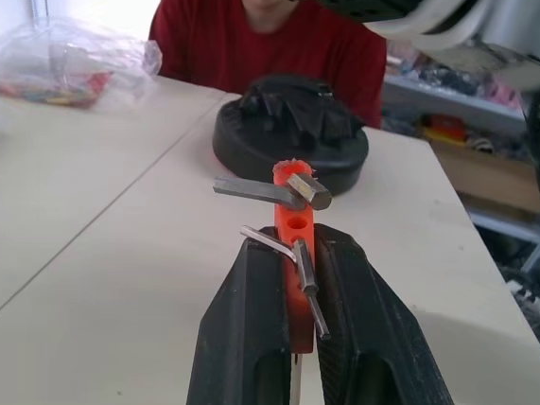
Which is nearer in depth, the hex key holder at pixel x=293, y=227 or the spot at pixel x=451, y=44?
The hex key holder at pixel x=293, y=227
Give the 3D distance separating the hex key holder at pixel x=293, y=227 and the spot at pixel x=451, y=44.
Around 170 mm
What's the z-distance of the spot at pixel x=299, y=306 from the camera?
Around 72 mm
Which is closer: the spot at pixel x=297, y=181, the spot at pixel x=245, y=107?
The spot at pixel x=297, y=181
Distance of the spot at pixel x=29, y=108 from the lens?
Around 475 mm
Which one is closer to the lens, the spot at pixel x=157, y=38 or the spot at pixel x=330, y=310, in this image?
The spot at pixel x=330, y=310
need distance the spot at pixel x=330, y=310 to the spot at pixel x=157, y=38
Around 820 mm
